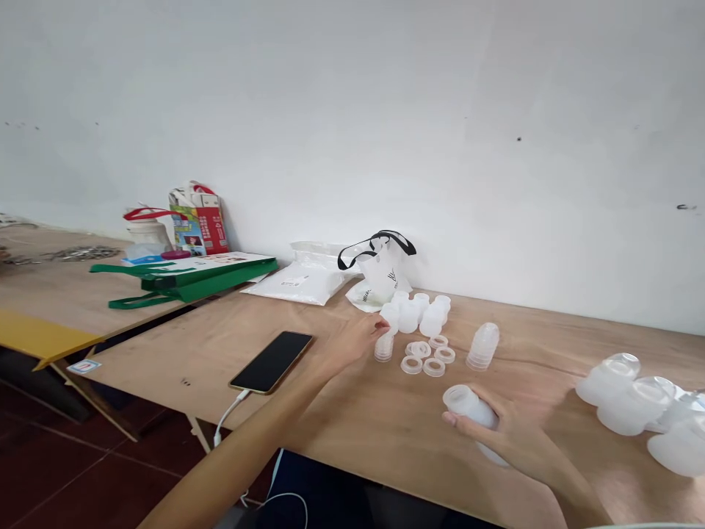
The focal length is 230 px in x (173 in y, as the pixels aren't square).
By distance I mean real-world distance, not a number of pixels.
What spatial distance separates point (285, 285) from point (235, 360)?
300mm

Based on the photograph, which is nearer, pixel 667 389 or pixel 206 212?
pixel 667 389

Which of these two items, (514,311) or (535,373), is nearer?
(535,373)

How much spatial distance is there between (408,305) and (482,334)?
17.9 cm

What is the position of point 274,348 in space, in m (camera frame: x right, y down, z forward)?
(-0.158, 0.235, 0.521)

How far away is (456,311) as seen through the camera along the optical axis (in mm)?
673

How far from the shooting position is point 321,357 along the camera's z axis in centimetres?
33.9

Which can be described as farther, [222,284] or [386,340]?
[222,284]

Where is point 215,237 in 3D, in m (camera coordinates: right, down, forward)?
(-0.492, -0.129, 0.957)

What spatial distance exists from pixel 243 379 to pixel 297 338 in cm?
12.9

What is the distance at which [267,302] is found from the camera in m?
0.720

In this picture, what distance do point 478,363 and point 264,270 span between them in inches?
31.38

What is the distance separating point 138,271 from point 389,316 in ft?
2.224

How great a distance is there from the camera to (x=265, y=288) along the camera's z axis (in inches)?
29.89

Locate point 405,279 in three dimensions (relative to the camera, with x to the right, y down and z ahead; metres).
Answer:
(0.183, 0.067, 0.775)

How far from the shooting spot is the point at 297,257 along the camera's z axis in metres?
0.955

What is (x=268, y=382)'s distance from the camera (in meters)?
0.437

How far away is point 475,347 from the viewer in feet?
1.410

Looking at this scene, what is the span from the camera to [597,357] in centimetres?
45.2

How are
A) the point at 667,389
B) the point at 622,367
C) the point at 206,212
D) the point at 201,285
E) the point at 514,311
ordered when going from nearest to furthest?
the point at 667,389 → the point at 622,367 → the point at 514,311 → the point at 201,285 → the point at 206,212

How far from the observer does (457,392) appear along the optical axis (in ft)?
0.938

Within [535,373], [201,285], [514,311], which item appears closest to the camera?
[535,373]

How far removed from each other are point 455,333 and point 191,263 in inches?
32.33
